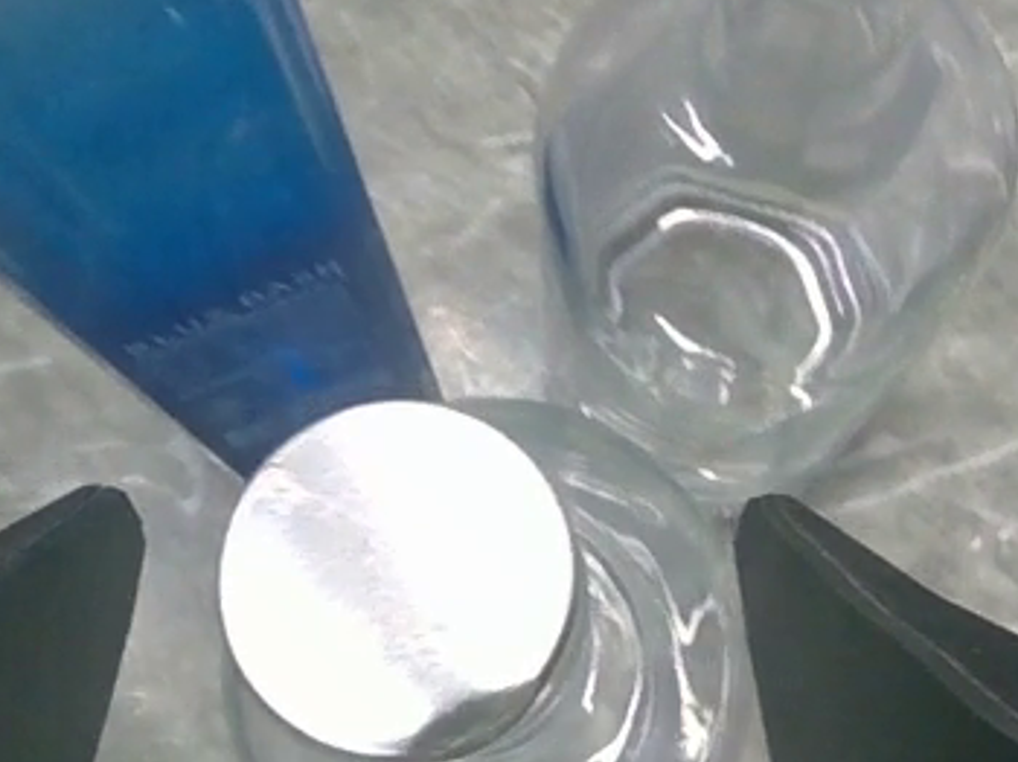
Width across the silver cap seen at (397, 542), please. (in inches) Reply in plain English. I'd put it at 1.3 inches.
How far is the silver cap seen at (397, 542) from where the picture was taken (inches)? Reply in plain English. 4.5 inches, roughly.
